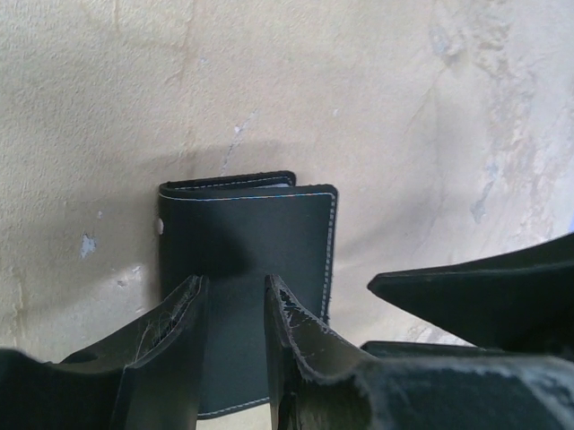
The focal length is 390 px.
Estimate the camera's range to the spot at (230, 210).
0.151 metres.

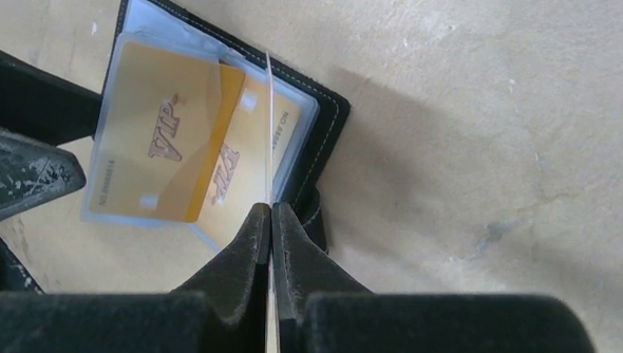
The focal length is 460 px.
Estimate the camera's range to the spot at (137, 150).
0.197 metres.

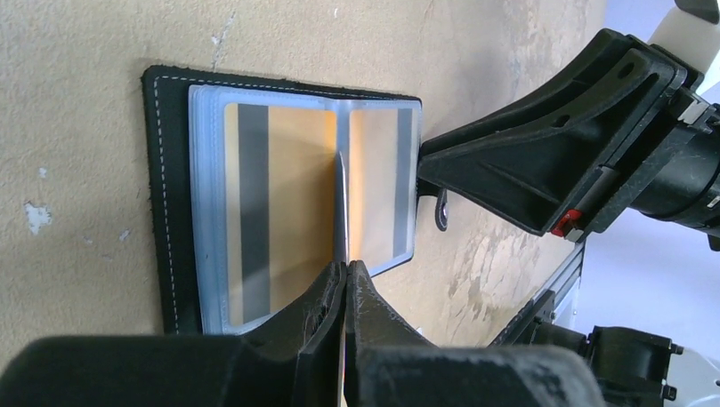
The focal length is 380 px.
Estimate the camera's range to the spot at (304, 67).
0.167 metres.

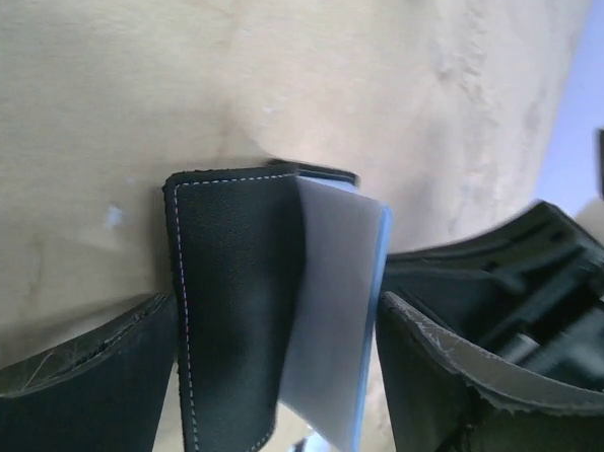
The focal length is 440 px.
Estimate the camera's range to the spot at (338, 431).
0.172 metres.

